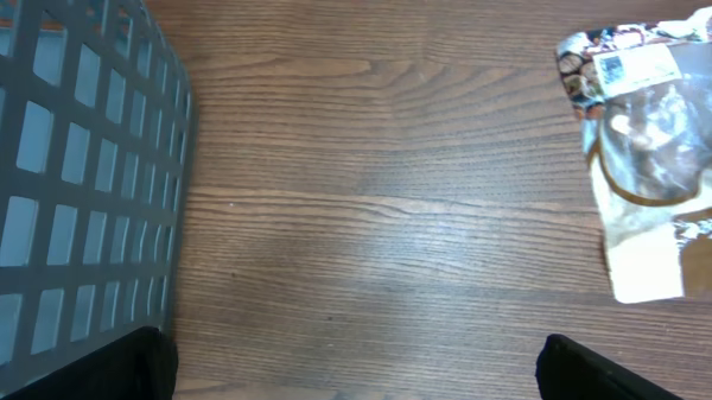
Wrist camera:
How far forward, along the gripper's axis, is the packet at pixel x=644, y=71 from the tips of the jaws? 29.4 centimeters
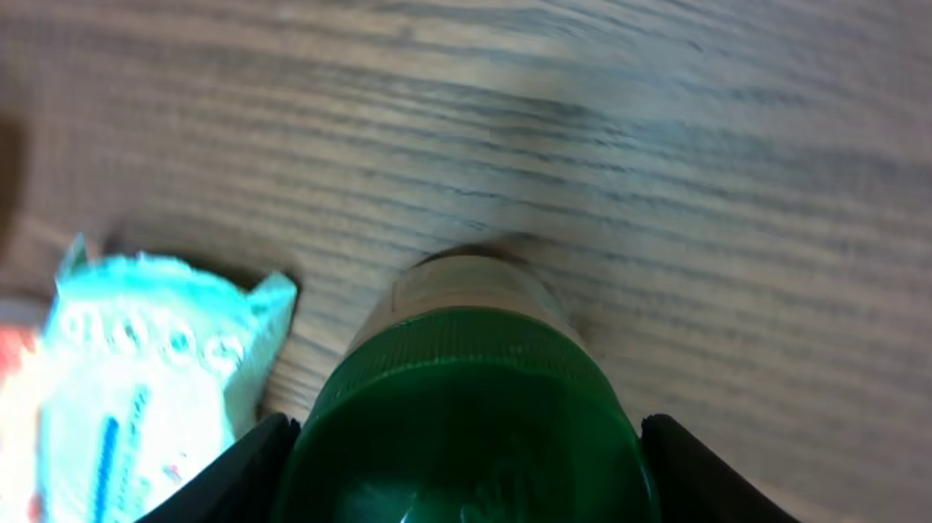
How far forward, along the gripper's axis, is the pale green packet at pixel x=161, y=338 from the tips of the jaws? 5.8 centimeters
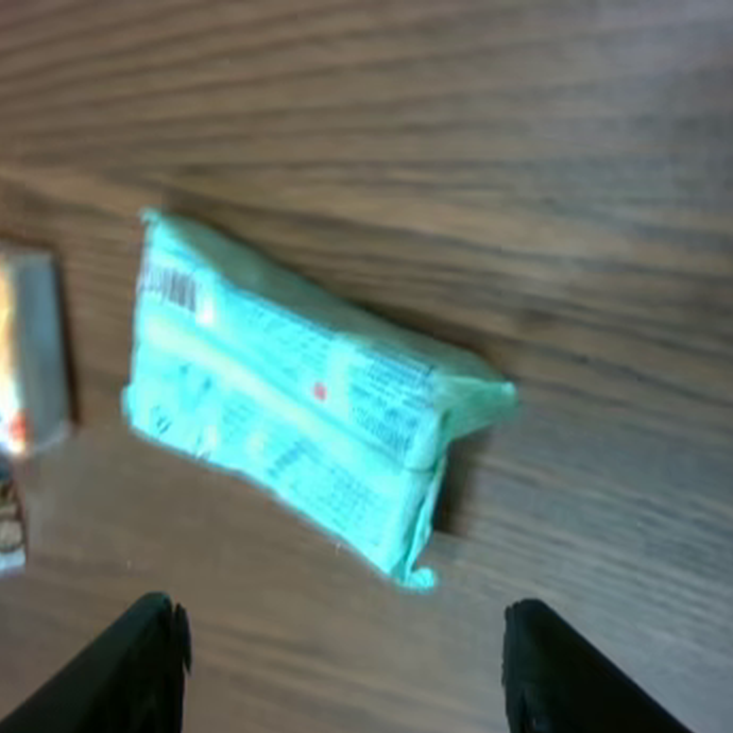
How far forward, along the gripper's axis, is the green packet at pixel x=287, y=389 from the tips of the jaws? 9.4 centimeters
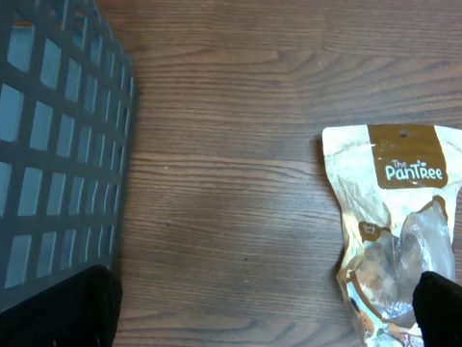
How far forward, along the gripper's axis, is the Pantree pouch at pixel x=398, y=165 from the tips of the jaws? 18.7 centimeters
